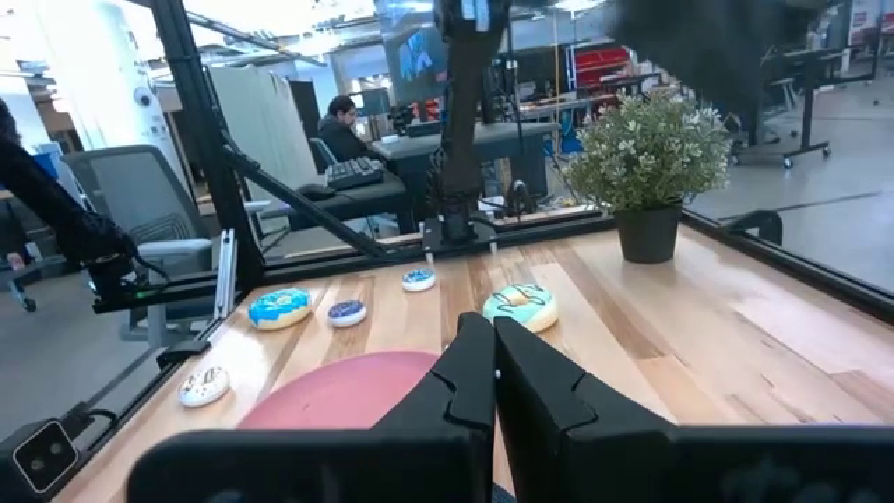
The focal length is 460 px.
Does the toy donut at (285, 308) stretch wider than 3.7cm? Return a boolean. true
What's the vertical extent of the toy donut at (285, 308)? It stands 2.8cm high.
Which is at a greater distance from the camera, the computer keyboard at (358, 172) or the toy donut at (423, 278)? The computer keyboard, by depth.
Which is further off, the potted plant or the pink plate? That's the potted plant.
